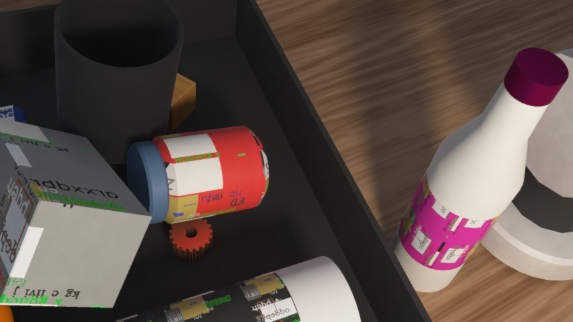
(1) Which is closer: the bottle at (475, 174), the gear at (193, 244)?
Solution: The bottle
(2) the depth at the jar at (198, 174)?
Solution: Approx. 45.9 cm
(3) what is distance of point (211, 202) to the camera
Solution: Approx. 47.1 cm
